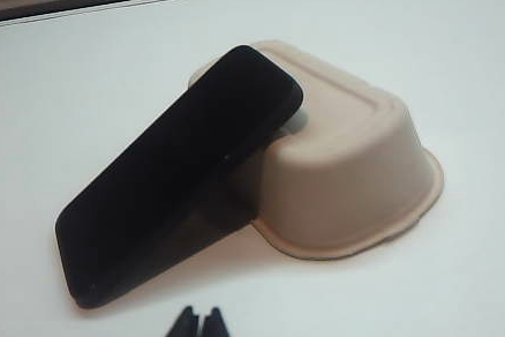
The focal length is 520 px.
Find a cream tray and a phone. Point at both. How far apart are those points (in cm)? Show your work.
Cream tray: pixel (349, 172), depth ≈ 26.3 cm
Phone: pixel (176, 184), depth ≈ 28.3 cm
Offset in the image plane ≈ 9.0 cm
Depth offset = 28.3 - 26.3 = 2.0 cm
Total distance = √(offset in the image plane² + depth offset²) = √(9.0² + 2.0²) = 9.2 cm
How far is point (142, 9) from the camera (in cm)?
63.9
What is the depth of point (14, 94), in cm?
51.5
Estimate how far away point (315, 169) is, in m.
0.26
